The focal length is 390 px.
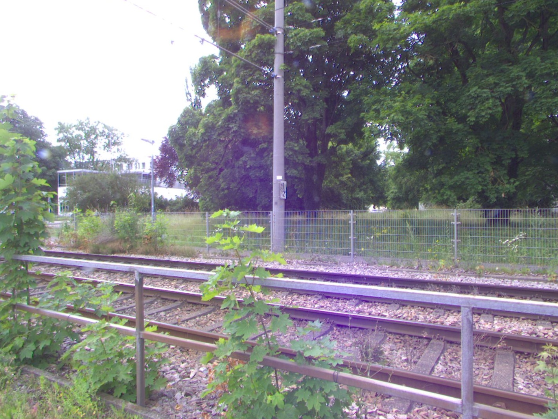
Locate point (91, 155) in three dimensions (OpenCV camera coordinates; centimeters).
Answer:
(-3774, -1047, 7819)

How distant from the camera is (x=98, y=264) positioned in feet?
37.8

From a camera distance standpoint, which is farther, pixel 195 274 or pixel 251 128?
pixel 251 128

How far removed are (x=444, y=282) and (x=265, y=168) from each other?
896 centimetres

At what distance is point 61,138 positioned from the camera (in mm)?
70855

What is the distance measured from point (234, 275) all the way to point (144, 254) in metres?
5.54

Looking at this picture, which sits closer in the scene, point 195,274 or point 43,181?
point 43,181

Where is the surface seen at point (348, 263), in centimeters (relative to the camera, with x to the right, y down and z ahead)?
(186, 139, 1038)

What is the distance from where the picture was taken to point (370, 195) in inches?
1802

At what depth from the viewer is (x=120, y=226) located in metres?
13.7

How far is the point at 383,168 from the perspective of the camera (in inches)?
1975

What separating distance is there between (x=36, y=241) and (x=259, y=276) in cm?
596

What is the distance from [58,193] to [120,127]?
8015cm

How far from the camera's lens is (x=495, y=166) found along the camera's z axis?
12.9 meters

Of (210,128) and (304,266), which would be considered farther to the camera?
(210,128)

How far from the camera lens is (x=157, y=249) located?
13.4 metres

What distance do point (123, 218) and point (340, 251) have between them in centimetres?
791

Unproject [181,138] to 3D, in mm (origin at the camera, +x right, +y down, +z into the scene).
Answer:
(-4103, -2875, 16338)

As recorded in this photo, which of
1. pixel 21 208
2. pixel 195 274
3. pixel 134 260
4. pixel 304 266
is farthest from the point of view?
pixel 134 260

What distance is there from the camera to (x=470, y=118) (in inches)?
458

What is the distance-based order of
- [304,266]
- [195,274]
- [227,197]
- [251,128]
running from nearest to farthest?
[195,274] → [304,266] → [251,128] → [227,197]

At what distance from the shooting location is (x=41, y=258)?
12.2ft

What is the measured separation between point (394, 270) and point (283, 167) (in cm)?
608
